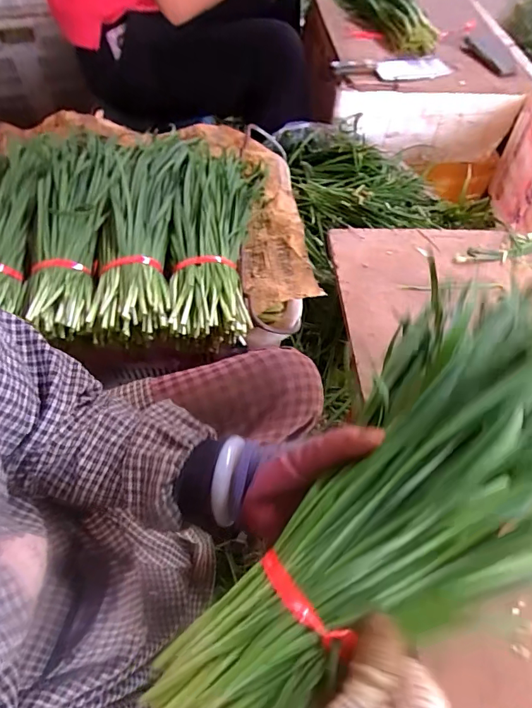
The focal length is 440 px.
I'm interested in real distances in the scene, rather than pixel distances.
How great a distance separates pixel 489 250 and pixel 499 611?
0.58 m

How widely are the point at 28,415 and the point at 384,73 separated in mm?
1098

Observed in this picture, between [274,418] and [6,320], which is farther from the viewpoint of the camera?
[274,418]

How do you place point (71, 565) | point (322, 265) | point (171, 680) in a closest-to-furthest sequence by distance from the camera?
point (171, 680)
point (71, 565)
point (322, 265)

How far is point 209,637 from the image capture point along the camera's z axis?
11.18 inches

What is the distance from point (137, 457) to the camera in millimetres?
361

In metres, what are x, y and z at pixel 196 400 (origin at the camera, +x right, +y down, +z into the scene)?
(-0.074, 0.050, 0.466)

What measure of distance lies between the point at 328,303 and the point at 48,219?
0.63 metres

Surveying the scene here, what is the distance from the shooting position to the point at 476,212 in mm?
1008

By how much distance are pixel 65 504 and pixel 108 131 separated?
758 millimetres

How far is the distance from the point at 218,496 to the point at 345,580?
0.14m

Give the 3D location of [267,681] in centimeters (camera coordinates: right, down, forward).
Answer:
(0.1, 19.2, 25.5)

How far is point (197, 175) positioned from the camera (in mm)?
760

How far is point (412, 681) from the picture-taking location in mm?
240

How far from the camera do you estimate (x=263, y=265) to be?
0.72 m

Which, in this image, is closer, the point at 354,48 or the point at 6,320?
the point at 6,320

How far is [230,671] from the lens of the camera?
0.26 metres

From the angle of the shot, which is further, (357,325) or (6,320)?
(357,325)

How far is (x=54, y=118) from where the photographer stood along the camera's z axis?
900 millimetres

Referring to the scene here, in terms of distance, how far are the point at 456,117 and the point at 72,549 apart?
1.28 m

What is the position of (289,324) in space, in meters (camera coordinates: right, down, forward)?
(0.037, -0.045, 0.674)

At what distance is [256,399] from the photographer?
0.47m

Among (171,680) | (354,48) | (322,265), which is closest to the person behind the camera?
(171,680)
